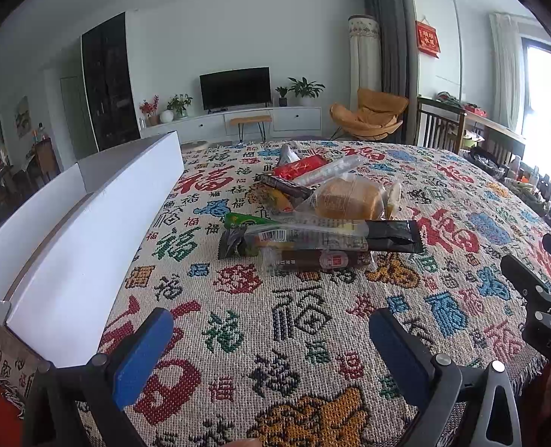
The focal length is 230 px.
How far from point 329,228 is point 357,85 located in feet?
9.566

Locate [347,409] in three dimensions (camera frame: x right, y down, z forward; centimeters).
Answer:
(5.1, 12.5, 11.5)

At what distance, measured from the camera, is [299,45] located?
2280 millimetres

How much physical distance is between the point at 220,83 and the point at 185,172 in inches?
103.24

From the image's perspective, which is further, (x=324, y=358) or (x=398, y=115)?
(x=398, y=115)

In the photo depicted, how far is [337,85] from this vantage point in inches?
101.22

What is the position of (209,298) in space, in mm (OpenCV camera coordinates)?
(-63, 70, 206)

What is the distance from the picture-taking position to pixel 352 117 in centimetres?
205.9

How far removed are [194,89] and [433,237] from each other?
3.104m

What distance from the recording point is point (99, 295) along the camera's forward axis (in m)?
0.172

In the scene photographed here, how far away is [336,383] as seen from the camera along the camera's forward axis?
0.437 ft

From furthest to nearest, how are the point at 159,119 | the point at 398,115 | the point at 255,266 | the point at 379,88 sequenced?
the point at 159,119
the point at 379,88
the point at 398,115
the point at 255,266

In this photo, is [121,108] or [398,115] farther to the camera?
[121,108]

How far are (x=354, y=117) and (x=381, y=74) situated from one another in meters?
0.913

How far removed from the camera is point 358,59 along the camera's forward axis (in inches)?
86.36

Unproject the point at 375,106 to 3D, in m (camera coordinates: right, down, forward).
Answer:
(1.079, -1.284, 2.127)

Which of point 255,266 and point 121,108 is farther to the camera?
point 121,108

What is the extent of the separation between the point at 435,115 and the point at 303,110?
1552 mm

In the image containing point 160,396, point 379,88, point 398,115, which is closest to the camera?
point 160,396

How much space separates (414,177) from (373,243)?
0.336 m

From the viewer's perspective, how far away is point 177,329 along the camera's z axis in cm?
17.6

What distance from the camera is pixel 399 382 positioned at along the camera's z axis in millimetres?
65

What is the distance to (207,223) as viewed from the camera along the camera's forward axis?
1.029 feet
